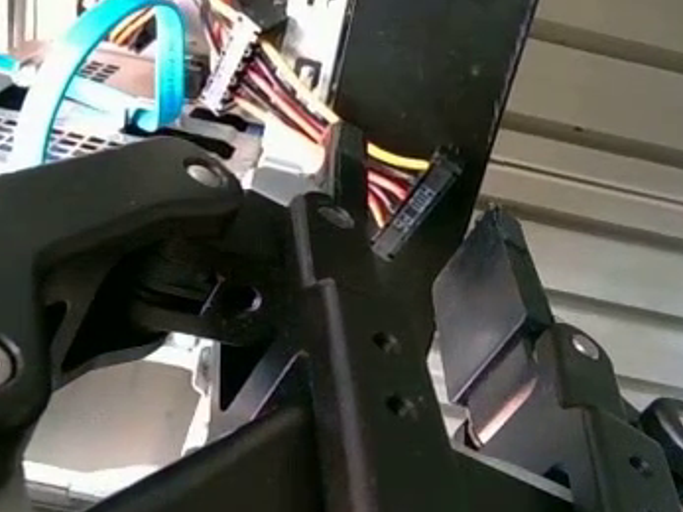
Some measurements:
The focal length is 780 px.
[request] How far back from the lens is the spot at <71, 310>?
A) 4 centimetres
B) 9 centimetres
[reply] B)
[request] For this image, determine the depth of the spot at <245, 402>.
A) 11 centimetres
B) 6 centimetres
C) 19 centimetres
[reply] A)
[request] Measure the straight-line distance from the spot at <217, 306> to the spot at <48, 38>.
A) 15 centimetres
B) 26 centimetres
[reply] B)
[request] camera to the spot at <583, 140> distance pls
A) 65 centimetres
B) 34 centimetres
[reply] B)
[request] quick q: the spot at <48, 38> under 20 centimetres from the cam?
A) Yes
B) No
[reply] B)
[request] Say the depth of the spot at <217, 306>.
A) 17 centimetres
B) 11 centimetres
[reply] B)
